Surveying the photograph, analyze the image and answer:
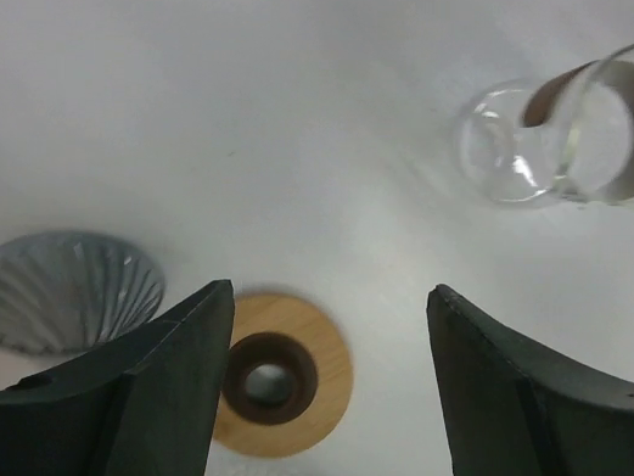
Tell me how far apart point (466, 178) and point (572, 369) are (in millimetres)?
266

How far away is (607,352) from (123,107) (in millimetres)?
393

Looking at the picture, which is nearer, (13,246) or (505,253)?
(13,246)

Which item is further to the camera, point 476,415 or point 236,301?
point 236,301

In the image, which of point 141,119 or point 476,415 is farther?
point 141,119

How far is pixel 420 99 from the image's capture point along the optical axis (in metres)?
0.33

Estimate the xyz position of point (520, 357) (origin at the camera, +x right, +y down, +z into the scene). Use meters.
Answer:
(0.038, 0.022, 0.088)

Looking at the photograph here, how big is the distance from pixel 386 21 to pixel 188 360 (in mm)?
284

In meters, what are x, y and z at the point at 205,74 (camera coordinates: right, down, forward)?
(-0.075, -0.109, 0.319)

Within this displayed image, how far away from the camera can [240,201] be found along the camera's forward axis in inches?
13.00

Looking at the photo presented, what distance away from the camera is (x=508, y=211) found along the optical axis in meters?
0.34

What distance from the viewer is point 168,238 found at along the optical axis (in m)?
0.33

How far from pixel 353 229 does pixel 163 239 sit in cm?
13.2

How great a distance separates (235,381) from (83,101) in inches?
8.55

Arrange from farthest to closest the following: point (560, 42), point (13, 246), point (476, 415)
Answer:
point (560, 42)
point (13, 246)
point (476, 415)

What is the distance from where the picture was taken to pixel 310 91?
1.057 feet

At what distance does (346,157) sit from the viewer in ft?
1.08

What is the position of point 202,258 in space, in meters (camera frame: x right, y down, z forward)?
(-0.080, 0.014, 0.335)

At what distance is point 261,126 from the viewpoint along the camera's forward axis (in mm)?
324

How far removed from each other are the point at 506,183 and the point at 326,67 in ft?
0.49

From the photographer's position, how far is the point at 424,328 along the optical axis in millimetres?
346

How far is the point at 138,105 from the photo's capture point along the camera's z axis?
32.0cm

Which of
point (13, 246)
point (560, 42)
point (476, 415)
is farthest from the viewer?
point (560, 42)
